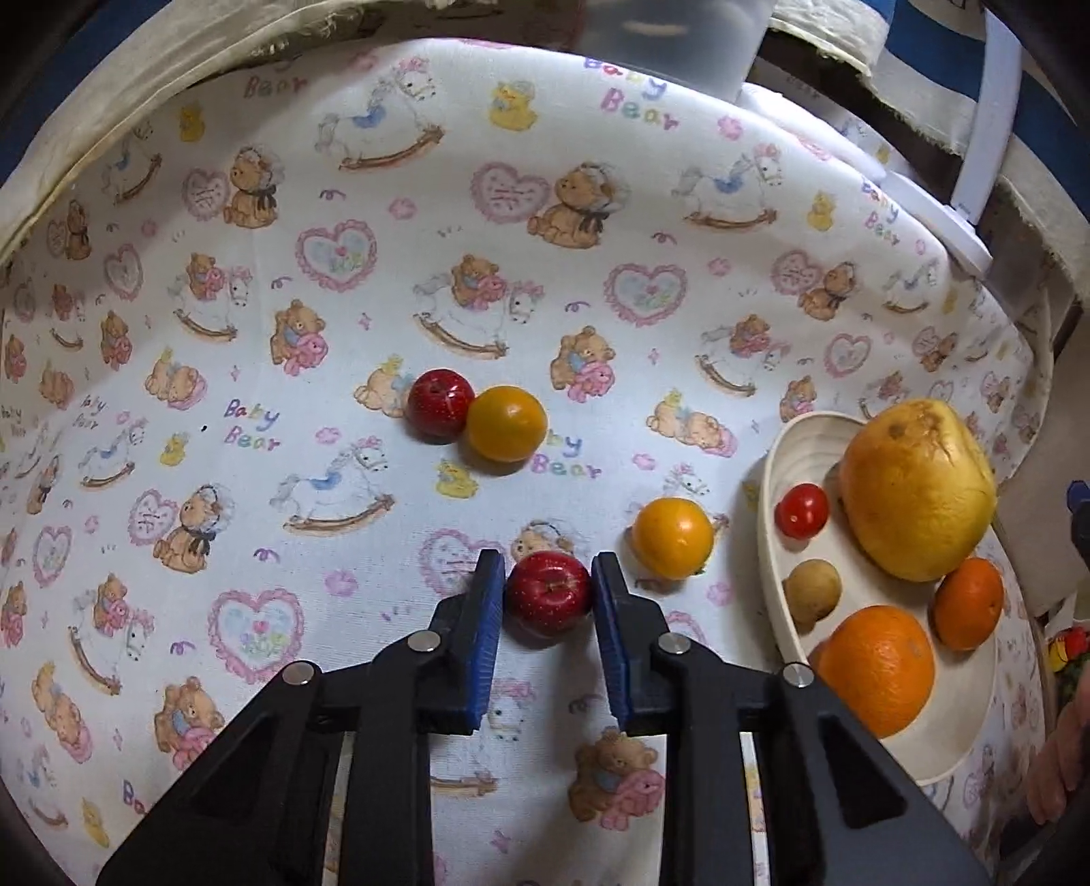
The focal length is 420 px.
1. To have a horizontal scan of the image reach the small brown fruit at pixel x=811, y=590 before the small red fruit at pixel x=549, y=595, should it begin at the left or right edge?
Right.
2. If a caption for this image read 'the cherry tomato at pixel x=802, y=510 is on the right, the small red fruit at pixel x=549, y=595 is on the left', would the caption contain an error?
No.
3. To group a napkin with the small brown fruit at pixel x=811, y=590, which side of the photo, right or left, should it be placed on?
Right.
